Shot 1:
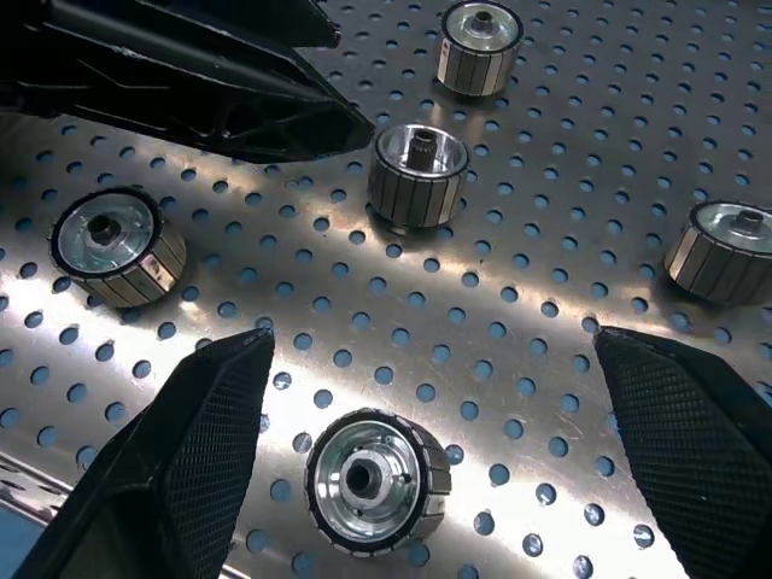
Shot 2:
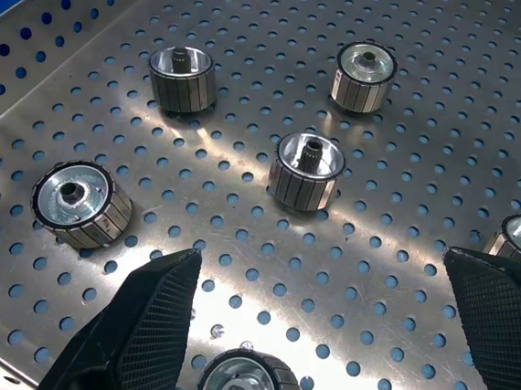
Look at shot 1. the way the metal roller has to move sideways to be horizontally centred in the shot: right.
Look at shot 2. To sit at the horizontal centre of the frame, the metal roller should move left.
